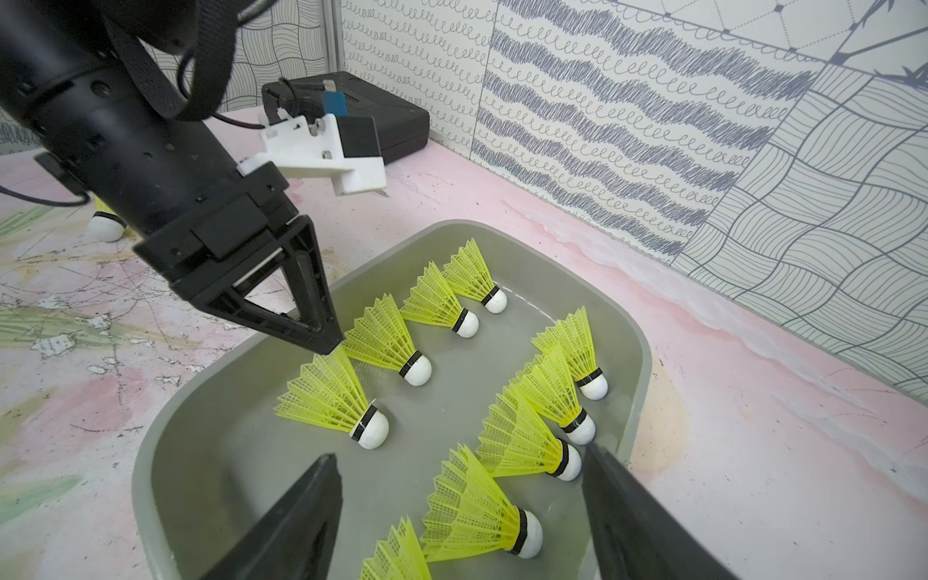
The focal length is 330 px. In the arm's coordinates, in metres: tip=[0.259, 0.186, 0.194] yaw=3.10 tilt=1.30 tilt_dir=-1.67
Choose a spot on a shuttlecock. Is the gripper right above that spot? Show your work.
Shuttlecock: at (378, 343)
Spot straight below the gripper: (417, 564)
Offset right in the image ≈ -0.047 m
Offset up in the image ≈ 0.138 m
Image right, in the arm's axes = (cos(yaw), sin(yaw)) = (cos(3.10), sin(3.10)) = (-0.999, 0.042)
Image up, in the arm's axes = (-sin(yaw), cos(yaw)) = (-0.042, -0.999)
Move = offset right × image right + offset up × image up = -0.047 × (-0.999, 0.042) + 0.138 × (-0.042, -0.999) = (0.041, -0.140) m
Target = tip + move = (0.259, 0.186) + (0.041, -0.140) = (0.300, 0.046) m
Length of the move = √(0.041² + (-0.140)²) = 0.146 m
Lined up (within 0.02 m)? 0.146 ≥ 0.02, so no
